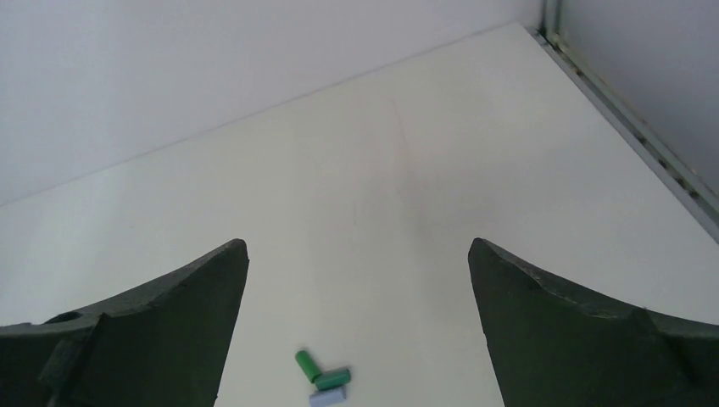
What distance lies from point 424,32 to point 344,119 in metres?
0.18

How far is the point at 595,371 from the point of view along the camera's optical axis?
7.0cm

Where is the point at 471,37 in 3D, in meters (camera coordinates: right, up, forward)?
(0.169, 0.256, 0.561)

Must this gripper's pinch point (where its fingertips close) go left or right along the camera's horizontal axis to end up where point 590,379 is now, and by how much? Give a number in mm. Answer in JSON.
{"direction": "right", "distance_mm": 47}

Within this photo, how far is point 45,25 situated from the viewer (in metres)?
0.47

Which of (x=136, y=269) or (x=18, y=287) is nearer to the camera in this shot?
(x=136, y=269)

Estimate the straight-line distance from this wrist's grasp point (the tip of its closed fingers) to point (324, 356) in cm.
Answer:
23.1

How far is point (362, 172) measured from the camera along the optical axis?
464 mm

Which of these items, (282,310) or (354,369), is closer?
(354,369)

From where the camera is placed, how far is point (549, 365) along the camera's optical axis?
87mm

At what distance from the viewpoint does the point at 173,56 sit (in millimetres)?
527

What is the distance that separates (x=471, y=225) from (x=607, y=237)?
118 millimetres

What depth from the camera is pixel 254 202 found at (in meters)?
0.49

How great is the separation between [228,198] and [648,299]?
18.91 inches

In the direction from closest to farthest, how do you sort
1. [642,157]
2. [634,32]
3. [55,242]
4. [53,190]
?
[642,157], [634,32], [55,242], [53,190]

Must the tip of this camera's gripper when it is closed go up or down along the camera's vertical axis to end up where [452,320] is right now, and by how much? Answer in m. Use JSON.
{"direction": "down", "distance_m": 0.087}

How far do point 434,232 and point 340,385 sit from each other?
0.561 feet

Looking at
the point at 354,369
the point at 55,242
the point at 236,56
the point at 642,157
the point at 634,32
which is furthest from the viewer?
the point at 55,242

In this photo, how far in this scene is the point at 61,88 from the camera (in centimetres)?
54.0

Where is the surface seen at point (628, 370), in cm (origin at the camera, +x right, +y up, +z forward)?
(4.5, -2.8, 6.1)

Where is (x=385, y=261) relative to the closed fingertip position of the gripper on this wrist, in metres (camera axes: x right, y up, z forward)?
(0.025, -0.043, 0.229)

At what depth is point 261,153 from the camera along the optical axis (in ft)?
1.81

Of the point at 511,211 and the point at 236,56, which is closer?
the point at 511,211

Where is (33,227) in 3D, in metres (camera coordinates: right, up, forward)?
(-0.574, -0.042, 0.631)

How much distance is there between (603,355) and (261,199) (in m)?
0.46

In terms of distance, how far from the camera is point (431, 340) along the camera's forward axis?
1.047 ft

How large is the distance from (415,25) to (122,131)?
0.51 meters
